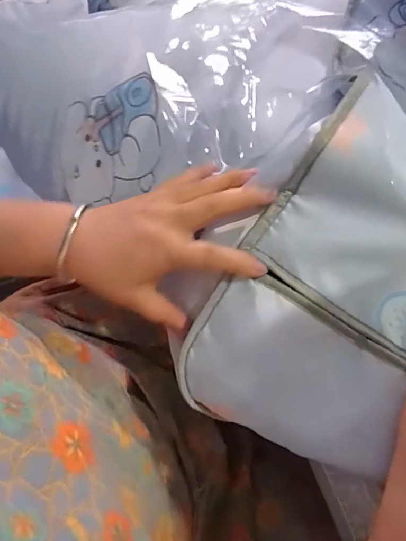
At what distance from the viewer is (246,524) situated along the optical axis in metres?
0.40

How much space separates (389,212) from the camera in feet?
0.92

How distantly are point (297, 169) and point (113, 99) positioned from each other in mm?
214

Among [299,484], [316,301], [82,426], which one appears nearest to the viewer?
[82,426]

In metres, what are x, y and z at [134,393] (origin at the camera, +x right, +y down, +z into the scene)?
(-0.059, 0.113, 0.380)

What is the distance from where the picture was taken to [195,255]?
298mm

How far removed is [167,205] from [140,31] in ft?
0.73

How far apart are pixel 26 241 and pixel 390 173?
0.901 ft

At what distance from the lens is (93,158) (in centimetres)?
43.0

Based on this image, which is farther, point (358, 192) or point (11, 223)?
point (11, 223)

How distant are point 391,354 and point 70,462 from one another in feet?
0.71

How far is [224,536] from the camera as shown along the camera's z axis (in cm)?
39.2

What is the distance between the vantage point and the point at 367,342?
0.28 m

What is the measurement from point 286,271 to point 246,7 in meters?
0.28

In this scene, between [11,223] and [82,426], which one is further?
[11,223]

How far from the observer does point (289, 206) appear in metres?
0.31

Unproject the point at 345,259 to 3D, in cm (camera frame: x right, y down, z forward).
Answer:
(10.7, -0.8, 29.1)

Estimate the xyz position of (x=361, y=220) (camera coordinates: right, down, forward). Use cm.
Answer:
(11.6, -3.6, 28.4)

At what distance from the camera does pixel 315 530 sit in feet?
1.29

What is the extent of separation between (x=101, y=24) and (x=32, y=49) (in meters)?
0.09

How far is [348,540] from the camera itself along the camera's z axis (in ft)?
0.83

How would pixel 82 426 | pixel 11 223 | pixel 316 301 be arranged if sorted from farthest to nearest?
pixel 11 223 > pixel 316 301 > pixel 82 426

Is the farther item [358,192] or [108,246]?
[108,246]
